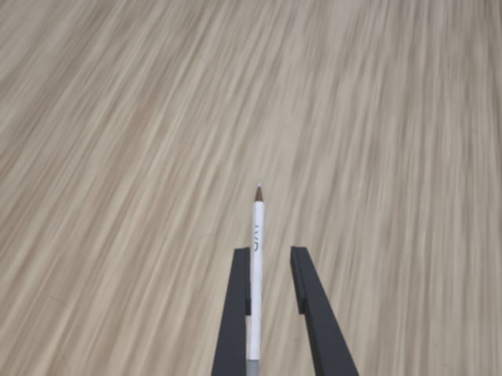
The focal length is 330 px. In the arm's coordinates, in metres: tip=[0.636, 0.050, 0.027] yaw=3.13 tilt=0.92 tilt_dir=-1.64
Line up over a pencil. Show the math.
Pencil: at (256, 287)
Where the gripper would land if it went straight down: (257, 273)
Error right in the image ≈ -0.001 m
Error up in the image ≈ -0.009 m
Image right, in the arm's axes = (cos(yaw), sin(yaw)) = (cos(3.13), sin(3.13)) = (-1.000, 0.012)
Image up, in the arm's axes = (-sin(yaw), cos(yaw)) = (-0.012, -1.000)
Move = error right · image right + error up · image up = -0.001 · (-1.000, 0.012) + (-0.009) · (-0.012, -1.000) = (0.001, 0.009) m
Goal = tip + move = (0.636, 0.050) + (0.001, 0.009) = (0.637, 0.059) m
Distance to move = √(0.001² + 0.009²) = 0.009 m
Lined up to begin with (within 0.02 m)? 0.009 < 0.02, so yes
